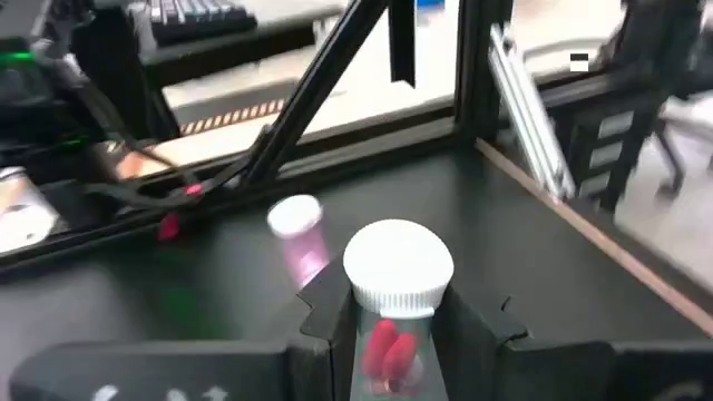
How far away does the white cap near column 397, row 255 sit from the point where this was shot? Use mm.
Looks like 88mm.
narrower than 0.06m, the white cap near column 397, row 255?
Yes
